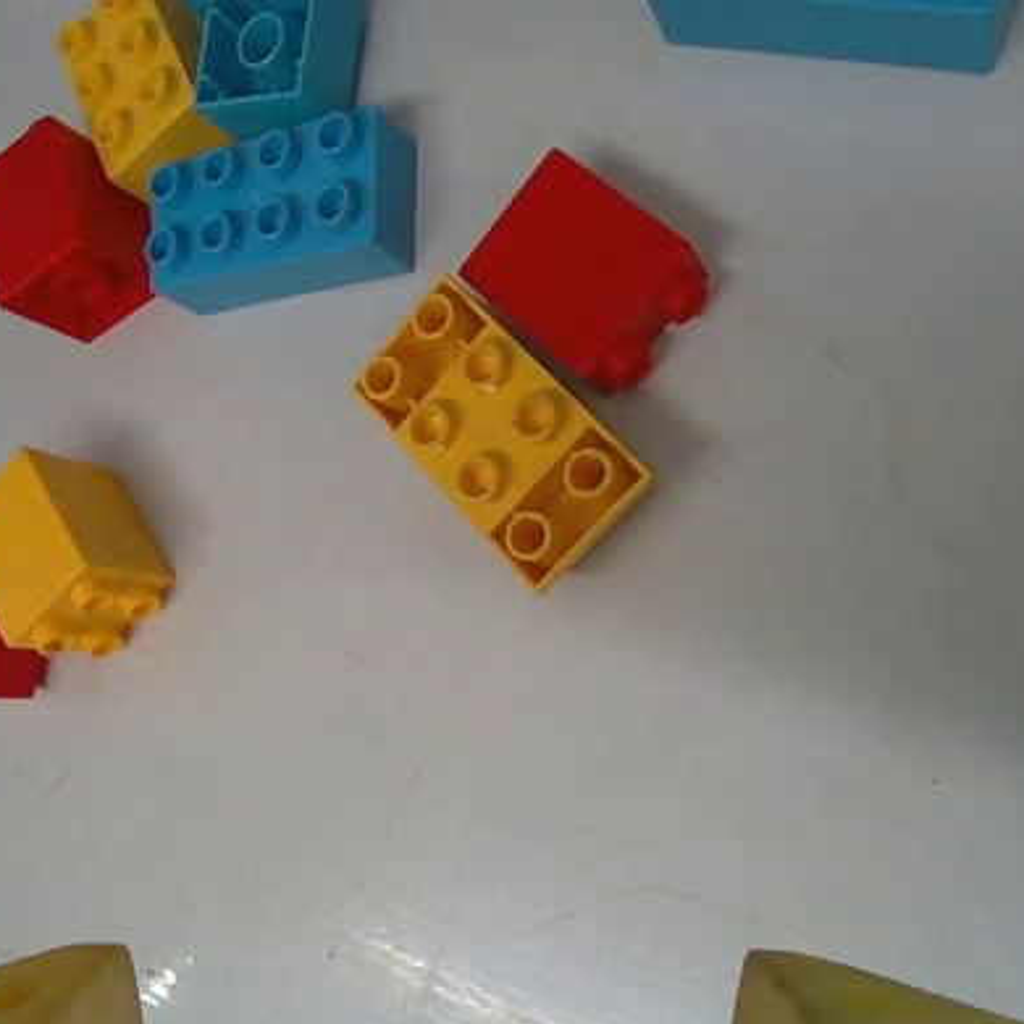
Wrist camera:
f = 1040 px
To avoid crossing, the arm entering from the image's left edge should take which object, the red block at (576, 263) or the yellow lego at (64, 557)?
The yellow lego
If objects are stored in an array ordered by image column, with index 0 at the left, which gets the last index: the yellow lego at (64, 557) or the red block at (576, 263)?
The red block
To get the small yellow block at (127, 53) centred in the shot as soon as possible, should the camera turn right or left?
Left
